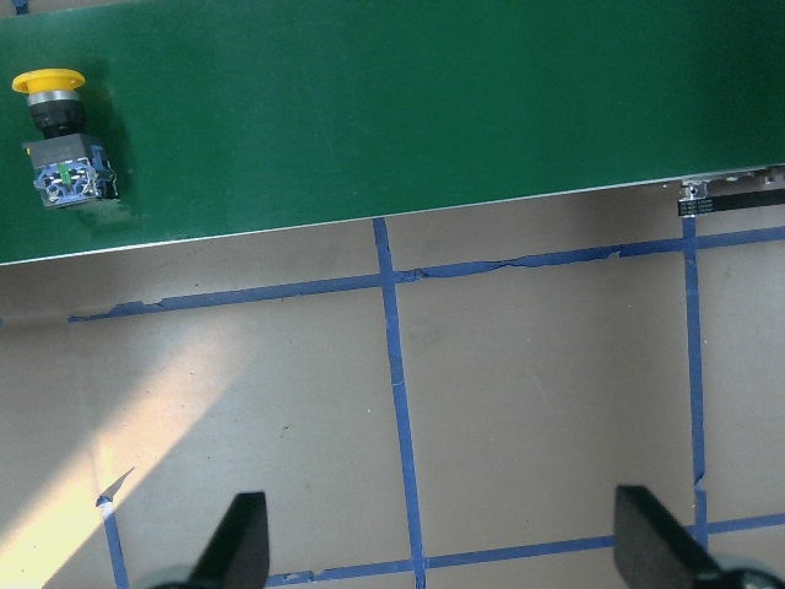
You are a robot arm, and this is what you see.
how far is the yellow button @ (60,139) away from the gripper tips 31.4 cm.
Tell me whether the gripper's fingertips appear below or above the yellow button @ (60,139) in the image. Below.
